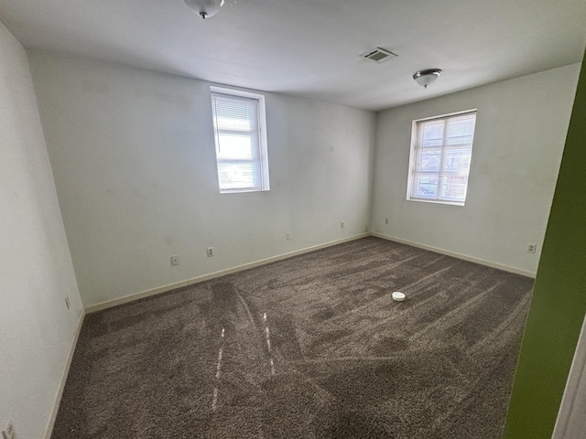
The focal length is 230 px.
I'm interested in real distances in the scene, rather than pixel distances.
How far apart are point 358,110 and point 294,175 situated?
1.88 metres

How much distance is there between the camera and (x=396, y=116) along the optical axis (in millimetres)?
4195

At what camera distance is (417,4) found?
4.98 feet

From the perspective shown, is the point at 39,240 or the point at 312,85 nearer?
the point at 39,240

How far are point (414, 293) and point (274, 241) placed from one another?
201 centimetres

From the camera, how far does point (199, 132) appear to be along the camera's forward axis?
8.95ft

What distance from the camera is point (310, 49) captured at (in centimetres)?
205

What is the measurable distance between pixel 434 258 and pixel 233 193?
3207mm

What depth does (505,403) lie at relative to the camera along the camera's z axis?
1343mm

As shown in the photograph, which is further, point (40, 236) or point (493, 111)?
point (493, 111)

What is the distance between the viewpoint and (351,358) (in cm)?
171

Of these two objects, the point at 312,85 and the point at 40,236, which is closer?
the point at 40,236

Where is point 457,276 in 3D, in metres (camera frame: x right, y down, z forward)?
(2.13, 0.74, 2.96)

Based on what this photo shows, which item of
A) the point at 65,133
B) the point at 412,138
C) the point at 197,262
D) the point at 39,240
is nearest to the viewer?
the point at 39,240

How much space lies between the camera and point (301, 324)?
6.92 feet

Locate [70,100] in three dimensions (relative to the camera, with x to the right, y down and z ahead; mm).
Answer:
(-2001, -1072, 2053)

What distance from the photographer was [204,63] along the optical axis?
227cm

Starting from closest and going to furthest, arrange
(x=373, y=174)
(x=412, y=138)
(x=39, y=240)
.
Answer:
(x=39, y=240) < (x=412, y=138) < (x=373, y=174)

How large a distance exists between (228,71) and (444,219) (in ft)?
12.3

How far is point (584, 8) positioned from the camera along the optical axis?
153 centimetres

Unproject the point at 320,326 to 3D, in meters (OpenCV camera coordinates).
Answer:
(0.25, 0.97, 2.07)

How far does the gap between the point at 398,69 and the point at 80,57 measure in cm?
312

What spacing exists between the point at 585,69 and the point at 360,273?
9.52 ft
